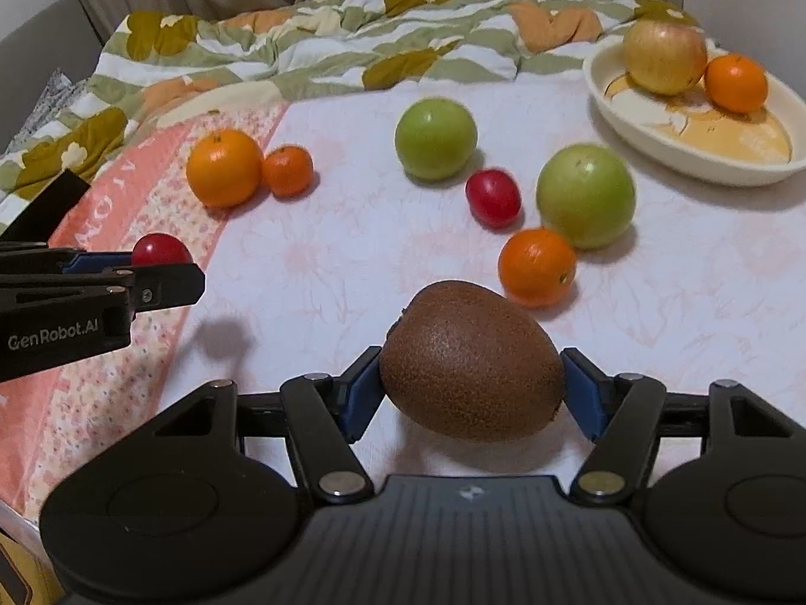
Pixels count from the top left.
If the only one of the green apples and the fuzzy brown kiwi left unmoved is the one nearest the lens, is the green apples left unmoved?
no
Suppose a cable pulls the fuzzy brown kiwi and the green apples toward the lens at the same speed. Does the fuzzy brown kiwi arrive first?
yes
